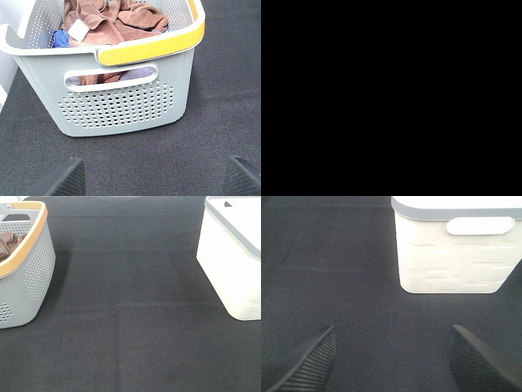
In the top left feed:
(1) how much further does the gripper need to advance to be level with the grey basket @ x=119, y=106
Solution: 0.253 m
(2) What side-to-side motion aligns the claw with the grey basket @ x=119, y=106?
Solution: 0.048 m left
